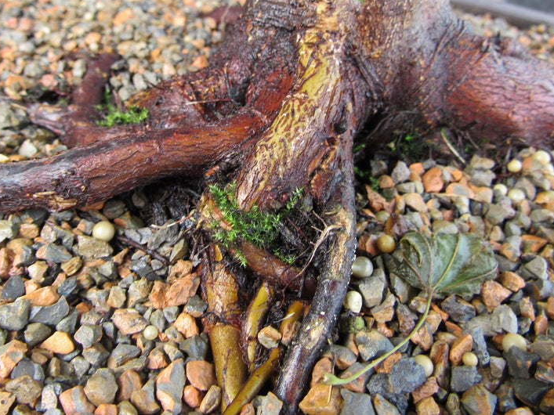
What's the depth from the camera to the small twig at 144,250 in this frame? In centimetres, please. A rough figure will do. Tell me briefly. The depth of the small twig at 144,250 is 10cm.
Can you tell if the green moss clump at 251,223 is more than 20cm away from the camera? No.
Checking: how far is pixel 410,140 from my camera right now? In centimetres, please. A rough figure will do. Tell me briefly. Pixel 410,140 has a depth from the camera of 13cm.
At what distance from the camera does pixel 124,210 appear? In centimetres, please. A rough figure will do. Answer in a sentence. From the look of it, pixel 124,210 is 11cm from the camera.
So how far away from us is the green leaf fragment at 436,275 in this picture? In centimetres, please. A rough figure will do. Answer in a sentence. Measured from the camera, the green leaf fragment at 436,275 is 10cm away.
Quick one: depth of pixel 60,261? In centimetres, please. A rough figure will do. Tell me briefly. In this image, the depth of pixel 60,261 is roughly 10cm.
